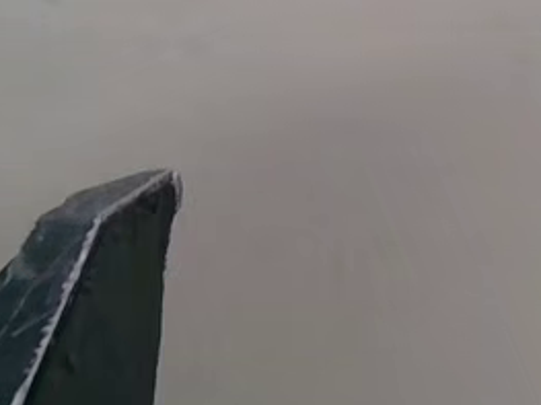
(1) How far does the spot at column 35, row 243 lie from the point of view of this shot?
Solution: About 7.6 cm
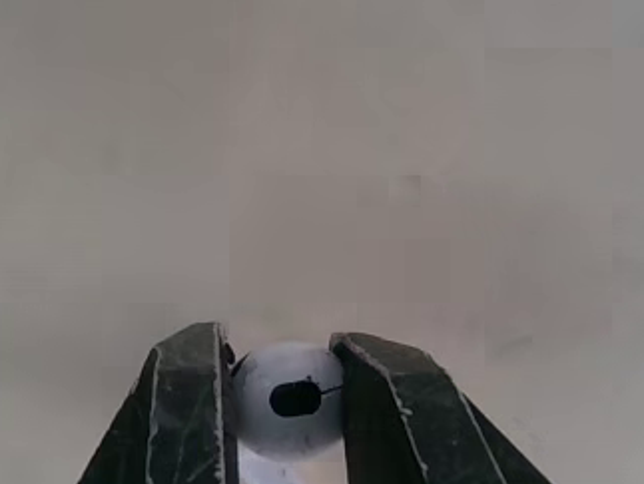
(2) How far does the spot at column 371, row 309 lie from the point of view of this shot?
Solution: About 10.6 cm
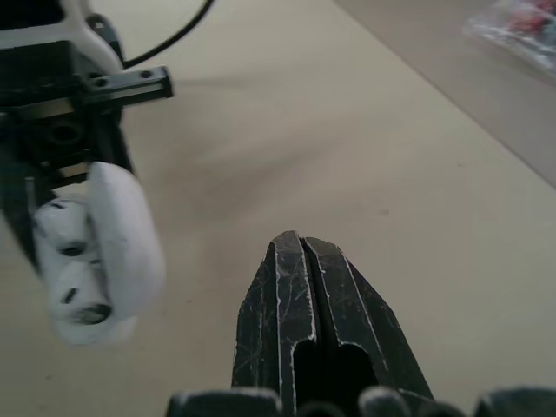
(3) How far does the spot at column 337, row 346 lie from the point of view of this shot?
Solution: About 6.0 cm
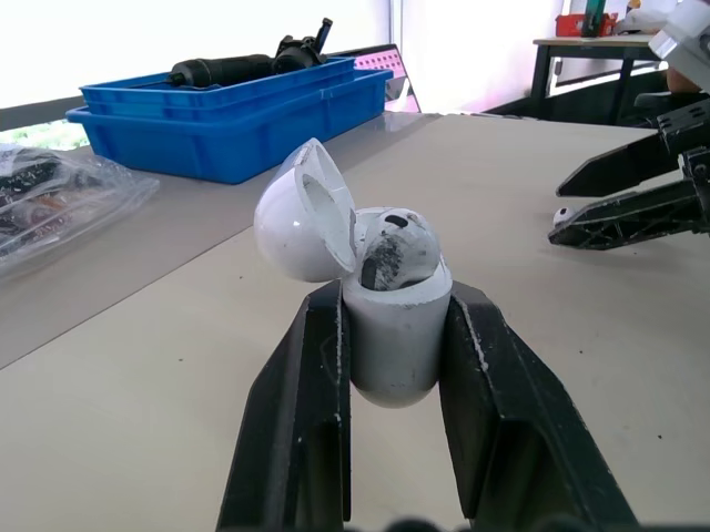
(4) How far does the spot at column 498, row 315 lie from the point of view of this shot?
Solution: About 7.6 cm
